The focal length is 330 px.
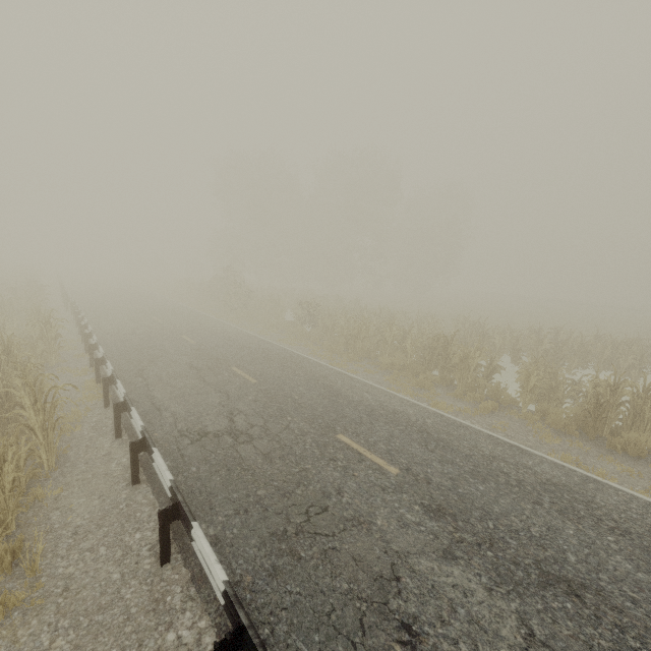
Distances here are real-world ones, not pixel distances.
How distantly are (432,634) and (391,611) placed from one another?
0.49m

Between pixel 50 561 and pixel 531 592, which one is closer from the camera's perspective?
pixel 531 592

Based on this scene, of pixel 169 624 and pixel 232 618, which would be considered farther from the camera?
pixel 169 624

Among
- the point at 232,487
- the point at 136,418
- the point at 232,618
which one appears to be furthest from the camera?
the point at 136,418

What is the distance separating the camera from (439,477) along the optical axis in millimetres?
6480

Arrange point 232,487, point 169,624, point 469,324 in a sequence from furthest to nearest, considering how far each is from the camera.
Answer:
point 469,324
point 232,487
point 169,624

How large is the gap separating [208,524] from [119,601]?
52.1 inches

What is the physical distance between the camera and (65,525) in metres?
5.18

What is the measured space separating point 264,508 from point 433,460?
373 cm

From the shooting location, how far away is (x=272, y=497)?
572cm

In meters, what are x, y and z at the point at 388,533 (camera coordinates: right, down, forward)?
(0.97, 3.23, 5.05)

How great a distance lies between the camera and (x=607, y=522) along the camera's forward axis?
5.61 m

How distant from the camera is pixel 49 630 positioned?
12.3 ft

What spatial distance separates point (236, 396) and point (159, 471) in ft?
13.7

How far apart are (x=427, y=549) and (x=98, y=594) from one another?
4468 mm

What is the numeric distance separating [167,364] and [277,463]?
7516mm

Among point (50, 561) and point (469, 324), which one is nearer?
point (50, 561)

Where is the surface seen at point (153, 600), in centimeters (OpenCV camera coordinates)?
(-219, 350, 414)

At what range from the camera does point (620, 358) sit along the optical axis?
1571cm

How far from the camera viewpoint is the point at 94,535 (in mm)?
5027
